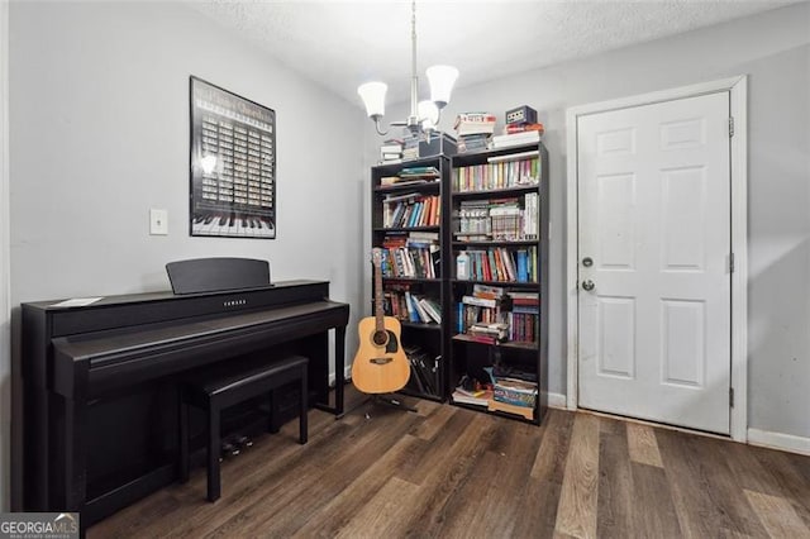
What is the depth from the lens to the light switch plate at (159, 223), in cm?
190.6
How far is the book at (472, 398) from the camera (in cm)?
260.7
